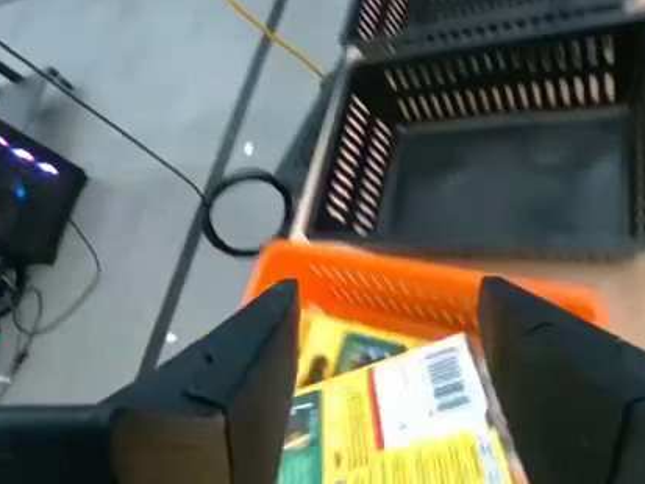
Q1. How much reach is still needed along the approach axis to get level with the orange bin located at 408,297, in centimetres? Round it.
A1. 10 centimetres

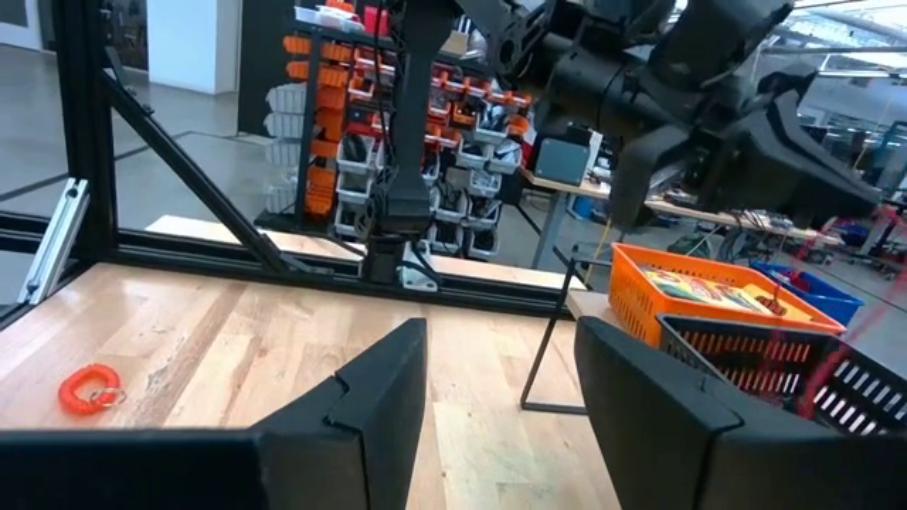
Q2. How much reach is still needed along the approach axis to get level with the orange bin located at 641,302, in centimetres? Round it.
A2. 23 centimetres

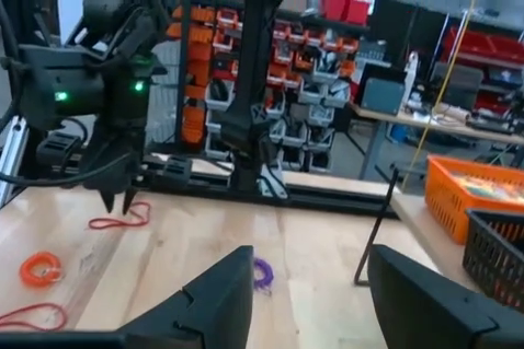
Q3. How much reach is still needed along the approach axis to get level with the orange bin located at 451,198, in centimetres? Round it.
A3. 24 centimetres

